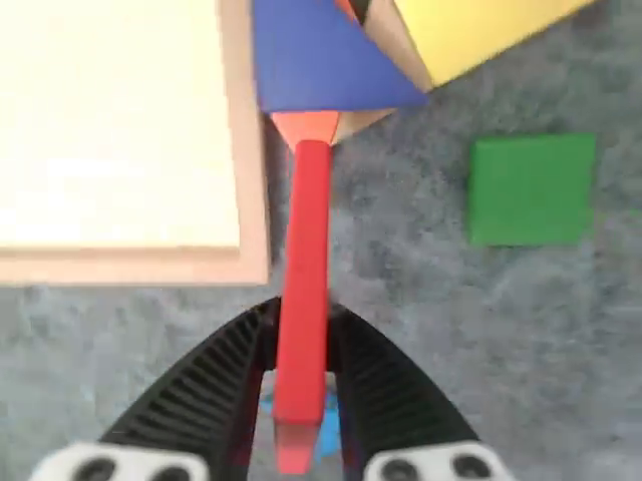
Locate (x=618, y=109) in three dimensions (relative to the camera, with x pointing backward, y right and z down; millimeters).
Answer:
(-144, 95, -40)

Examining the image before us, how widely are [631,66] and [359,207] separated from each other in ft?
0.307

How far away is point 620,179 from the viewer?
152 mm

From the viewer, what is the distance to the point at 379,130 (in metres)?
0.150

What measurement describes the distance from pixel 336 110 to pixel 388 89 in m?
0.017

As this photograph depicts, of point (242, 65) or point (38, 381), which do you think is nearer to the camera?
point (242, 65)

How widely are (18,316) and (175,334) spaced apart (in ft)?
0.207

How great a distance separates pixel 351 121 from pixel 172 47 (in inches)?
2.35

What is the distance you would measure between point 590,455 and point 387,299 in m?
0.120

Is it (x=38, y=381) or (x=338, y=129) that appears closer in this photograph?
(x=338, y=129)

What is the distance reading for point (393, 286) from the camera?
17.2 centimetres

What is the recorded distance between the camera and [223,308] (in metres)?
0.179

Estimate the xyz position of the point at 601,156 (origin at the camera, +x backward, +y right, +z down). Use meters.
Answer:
(-0.150, 0.094, -0.026)

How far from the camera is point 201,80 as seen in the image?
0.471 ft

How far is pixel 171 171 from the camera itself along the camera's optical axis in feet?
0.513

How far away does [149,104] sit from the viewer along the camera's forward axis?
0.148m

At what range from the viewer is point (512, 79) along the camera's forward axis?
0.142 m

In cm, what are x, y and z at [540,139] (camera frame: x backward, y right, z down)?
(-14.2, 7.0, -3.0)

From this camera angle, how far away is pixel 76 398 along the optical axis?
7.85 inches

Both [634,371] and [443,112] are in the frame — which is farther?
[634,371]
